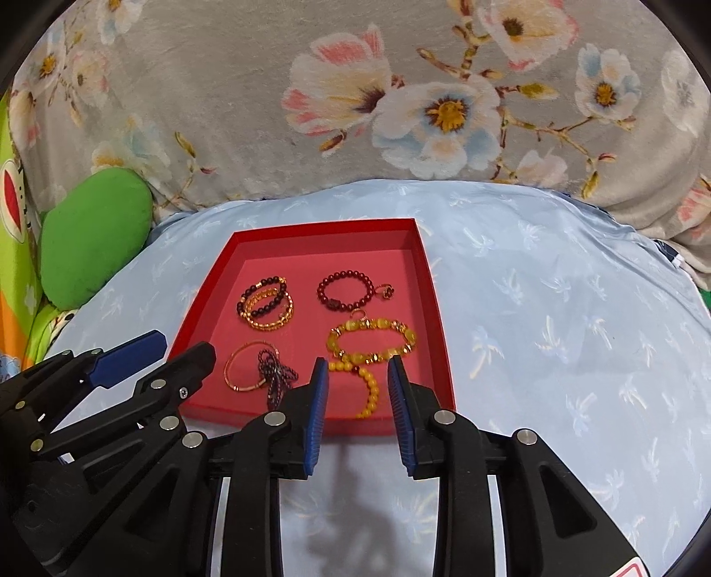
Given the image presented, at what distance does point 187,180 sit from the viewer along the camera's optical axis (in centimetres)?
46.5

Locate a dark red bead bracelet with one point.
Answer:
(345,291)

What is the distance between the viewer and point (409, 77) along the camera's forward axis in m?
0.30

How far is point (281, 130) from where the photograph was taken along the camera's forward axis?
15.33 inches

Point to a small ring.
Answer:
(386, 291)

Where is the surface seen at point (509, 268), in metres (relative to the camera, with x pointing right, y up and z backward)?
(0.194, 0.039, -0.311)

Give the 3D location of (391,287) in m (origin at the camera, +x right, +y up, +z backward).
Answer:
(0.038, 0.012, -0.300)

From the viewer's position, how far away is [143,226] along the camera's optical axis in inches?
17.78

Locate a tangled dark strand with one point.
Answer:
(273, 375)

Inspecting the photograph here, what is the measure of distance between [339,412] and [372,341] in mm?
77

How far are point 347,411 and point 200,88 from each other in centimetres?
51.5

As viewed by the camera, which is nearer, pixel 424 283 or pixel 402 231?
pixel 424 283

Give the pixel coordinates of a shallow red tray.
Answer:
[419,302]

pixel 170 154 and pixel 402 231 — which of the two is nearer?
pixel 402 231

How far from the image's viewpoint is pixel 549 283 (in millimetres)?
291

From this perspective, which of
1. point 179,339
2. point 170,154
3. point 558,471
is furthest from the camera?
point 170,154

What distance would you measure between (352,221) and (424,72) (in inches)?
10.17

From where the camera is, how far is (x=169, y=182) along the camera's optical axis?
0.47 meters

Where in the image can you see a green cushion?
(91, 242)

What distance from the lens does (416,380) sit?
228 mm

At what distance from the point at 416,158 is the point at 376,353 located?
358 mm

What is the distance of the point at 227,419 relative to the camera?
18.5 cm
